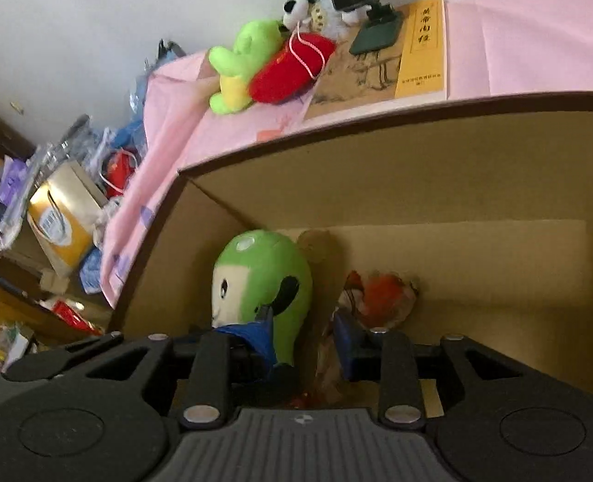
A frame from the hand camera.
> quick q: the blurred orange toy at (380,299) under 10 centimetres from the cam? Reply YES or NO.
NO
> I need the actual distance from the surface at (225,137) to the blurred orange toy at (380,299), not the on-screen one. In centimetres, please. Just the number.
41.3
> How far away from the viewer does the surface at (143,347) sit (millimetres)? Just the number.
80
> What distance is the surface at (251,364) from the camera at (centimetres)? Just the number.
9.8
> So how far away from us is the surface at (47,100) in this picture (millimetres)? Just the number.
992
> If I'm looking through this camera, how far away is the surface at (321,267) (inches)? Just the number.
11.4
